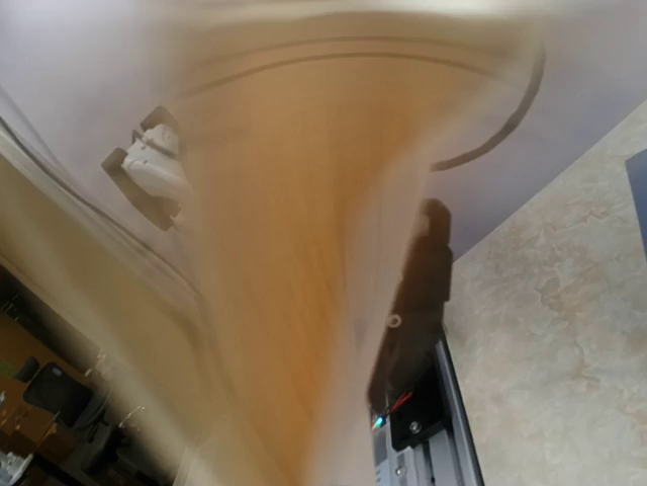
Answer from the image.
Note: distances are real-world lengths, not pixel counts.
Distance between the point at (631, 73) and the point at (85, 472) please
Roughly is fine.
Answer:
They're about 314cm apart.
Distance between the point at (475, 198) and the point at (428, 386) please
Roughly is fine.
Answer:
They're about 30cm apart.
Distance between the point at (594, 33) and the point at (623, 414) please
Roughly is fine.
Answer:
They're about 51cm apart.
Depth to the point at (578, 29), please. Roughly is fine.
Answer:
About 61cm.
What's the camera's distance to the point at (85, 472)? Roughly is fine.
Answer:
I'd say 269cm.
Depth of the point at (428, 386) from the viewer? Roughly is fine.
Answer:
Approximately 54cm.
